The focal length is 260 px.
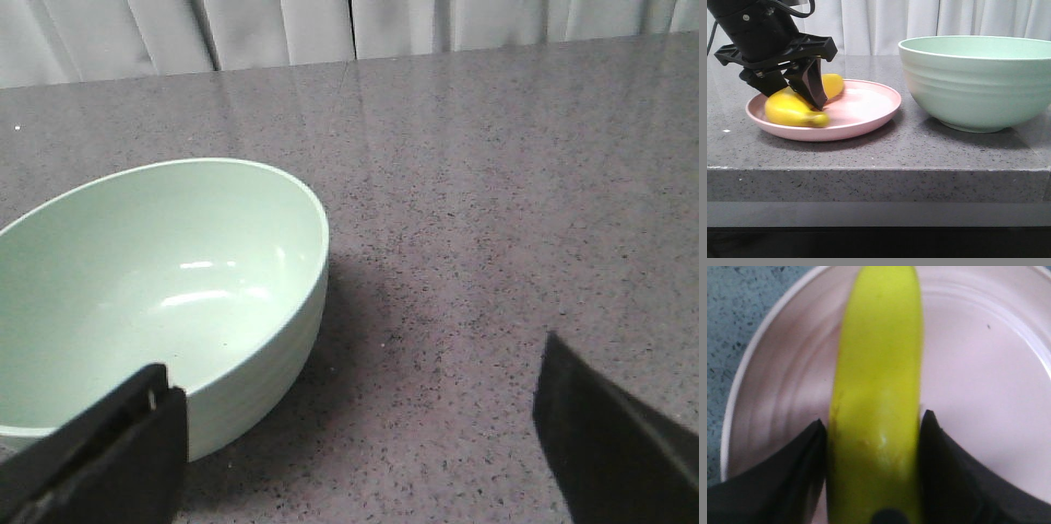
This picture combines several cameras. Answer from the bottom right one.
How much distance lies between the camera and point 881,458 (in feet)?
0.330

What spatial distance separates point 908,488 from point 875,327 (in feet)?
0.223

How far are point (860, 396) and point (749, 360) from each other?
5.3 cm

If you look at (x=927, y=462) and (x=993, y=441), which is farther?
(x=993, y=441)

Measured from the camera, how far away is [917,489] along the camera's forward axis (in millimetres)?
107

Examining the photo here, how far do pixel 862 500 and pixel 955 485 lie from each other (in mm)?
36

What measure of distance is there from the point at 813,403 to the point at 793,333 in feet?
0.119

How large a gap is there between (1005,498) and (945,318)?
0.106 m

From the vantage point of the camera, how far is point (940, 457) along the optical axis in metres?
0.098

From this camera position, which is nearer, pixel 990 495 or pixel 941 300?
pixel 990 495

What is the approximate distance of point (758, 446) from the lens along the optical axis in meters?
0.124

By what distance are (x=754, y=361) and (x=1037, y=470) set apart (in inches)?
6.25

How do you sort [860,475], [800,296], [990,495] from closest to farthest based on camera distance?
[990,495], [860,475], [800,296]

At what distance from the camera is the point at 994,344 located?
154 mm

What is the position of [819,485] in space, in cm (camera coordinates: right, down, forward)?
(-2.5, 4.2, 10.9)

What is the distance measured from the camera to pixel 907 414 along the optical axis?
109 millimetres

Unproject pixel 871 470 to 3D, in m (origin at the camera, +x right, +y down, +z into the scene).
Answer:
(-0.003, 0.033, 0.100)

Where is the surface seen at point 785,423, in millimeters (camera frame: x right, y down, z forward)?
(-48, 21, 134)

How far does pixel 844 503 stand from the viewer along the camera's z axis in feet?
0.334

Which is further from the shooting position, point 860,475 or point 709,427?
point 709,427

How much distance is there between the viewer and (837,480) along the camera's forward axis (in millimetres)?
105

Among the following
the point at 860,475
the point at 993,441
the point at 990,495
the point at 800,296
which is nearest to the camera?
the point at 990,495

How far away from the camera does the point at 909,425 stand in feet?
0.354
